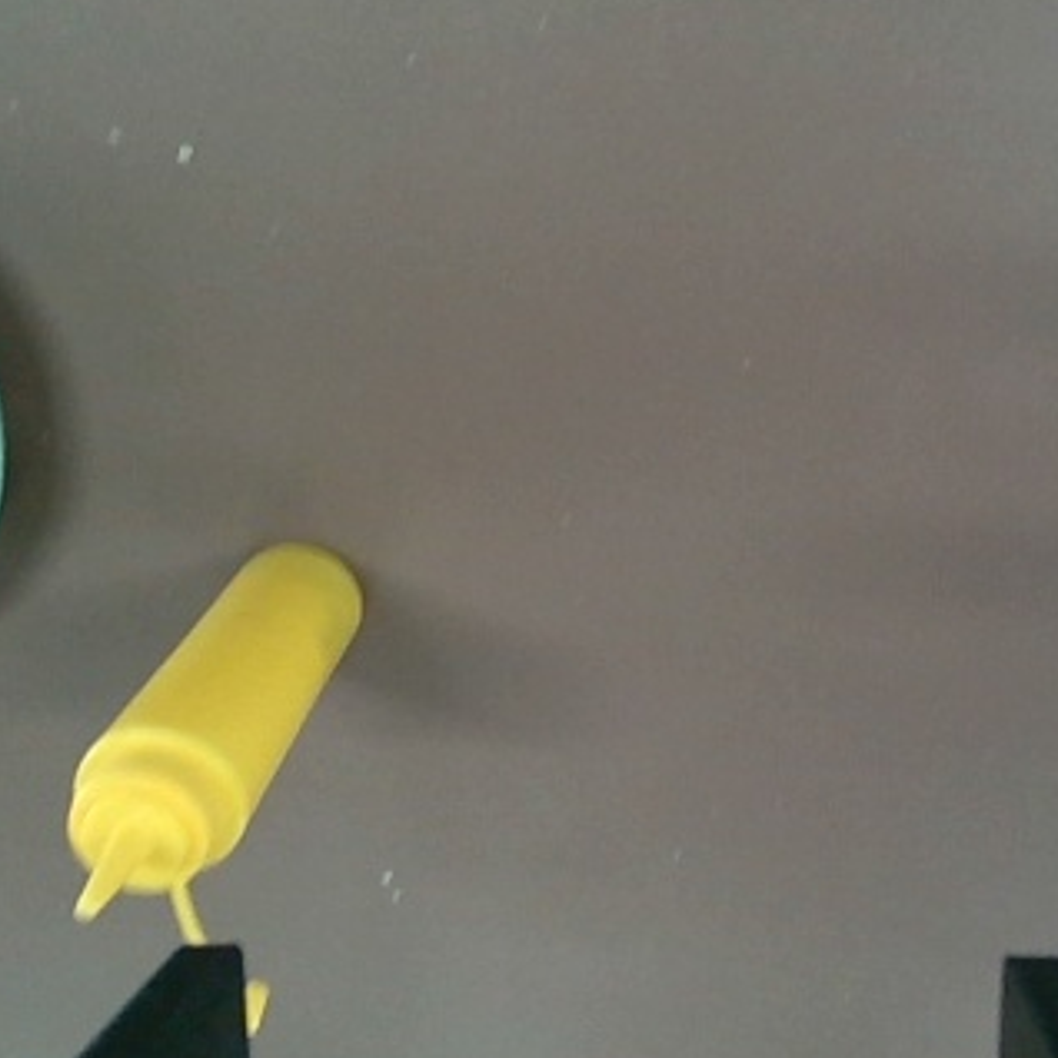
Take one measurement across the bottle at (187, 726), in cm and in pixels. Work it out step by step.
Physical size ≈ 4.5 cm
Endpoints: (133, 700), (276, 770)
Apparent size = √((276 - 133)² + (770 - 700)²) = 159 px
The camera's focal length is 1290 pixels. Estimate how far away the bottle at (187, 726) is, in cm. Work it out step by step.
Depth = focal length · physical size / apparent size = 1290 · 4.5 / 159 = 36.5 cm
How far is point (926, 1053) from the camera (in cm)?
57.3
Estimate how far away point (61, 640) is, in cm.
49.0
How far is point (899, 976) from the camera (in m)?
0.556
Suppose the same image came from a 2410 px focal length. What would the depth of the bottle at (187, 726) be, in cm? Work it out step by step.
Depth = focal length · physical size / apparent size = 2410 · 4.5 / 159 = 68.2 cm
